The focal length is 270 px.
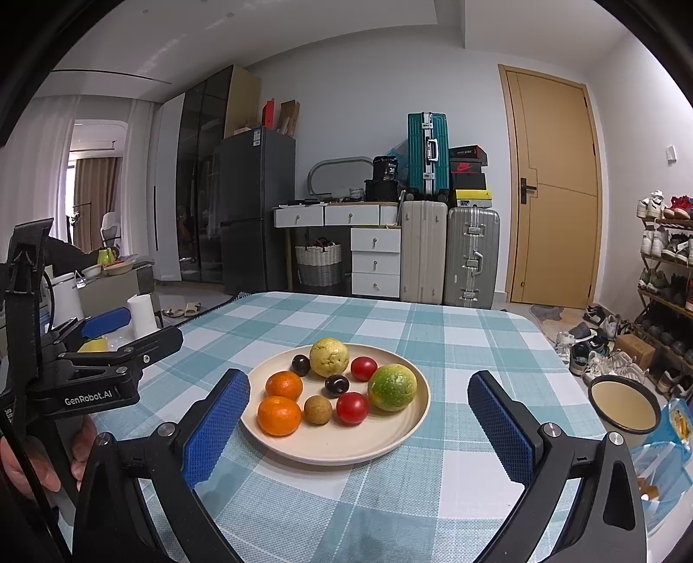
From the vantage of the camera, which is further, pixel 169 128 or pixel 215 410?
pixel 169 128

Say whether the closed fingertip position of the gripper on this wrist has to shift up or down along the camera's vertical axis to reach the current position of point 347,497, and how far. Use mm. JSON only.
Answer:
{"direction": "down", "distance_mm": 112}

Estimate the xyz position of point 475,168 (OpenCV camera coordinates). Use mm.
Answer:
(814, -924, 1570)

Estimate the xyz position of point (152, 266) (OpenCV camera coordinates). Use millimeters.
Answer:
(-1413, -234, 1405)

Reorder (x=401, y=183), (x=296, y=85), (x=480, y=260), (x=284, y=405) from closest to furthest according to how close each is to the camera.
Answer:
(x=284, y=405) < (x=480, y=260) < (x=401, y=183) < (x=296, y=85)

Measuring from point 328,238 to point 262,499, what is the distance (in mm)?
2169

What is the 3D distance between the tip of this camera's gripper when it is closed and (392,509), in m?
0.12

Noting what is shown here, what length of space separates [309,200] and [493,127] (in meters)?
1.67

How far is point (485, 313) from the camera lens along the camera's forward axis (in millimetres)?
538

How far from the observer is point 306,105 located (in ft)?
6.71

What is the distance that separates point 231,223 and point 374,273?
1.32 metres

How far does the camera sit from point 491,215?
1468 millimetres

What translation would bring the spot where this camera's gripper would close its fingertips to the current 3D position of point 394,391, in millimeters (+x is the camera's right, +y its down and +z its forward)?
(32, 49, 108)

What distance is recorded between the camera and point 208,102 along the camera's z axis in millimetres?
1891

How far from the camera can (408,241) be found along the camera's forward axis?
5.605ft

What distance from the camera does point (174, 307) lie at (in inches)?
76.74

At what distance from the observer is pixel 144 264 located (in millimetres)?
1325

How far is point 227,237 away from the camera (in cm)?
211.1

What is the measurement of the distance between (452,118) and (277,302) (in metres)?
2.14

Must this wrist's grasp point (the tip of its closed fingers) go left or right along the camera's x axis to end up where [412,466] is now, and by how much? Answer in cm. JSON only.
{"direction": "right", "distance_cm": 4.4}

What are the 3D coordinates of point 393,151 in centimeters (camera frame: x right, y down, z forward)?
(28.1, -119.6, 189.5)

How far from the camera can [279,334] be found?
450 millimetres

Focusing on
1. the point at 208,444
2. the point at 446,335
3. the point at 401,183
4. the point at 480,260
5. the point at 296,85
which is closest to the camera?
the point at 208,444

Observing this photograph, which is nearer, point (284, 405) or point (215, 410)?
point (215, 410)

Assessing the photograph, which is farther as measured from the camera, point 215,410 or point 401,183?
point 401,183

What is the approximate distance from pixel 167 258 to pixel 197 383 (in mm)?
3203

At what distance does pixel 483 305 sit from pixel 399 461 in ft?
5.45
